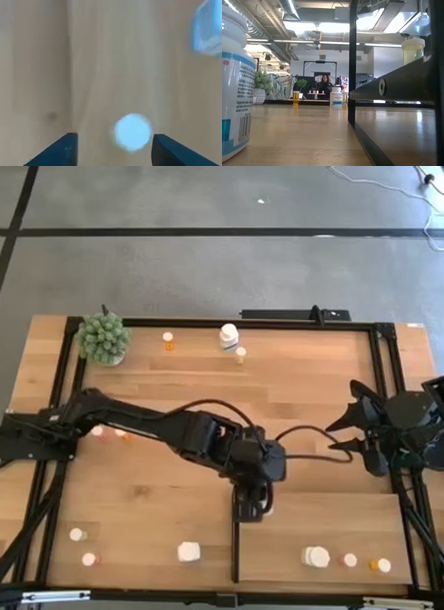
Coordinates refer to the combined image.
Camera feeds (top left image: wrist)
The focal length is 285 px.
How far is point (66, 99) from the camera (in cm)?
33.1
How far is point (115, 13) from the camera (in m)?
0.31
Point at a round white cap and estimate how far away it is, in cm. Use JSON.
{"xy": [132, 131], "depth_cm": 22.7}
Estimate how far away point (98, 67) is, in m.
0.30
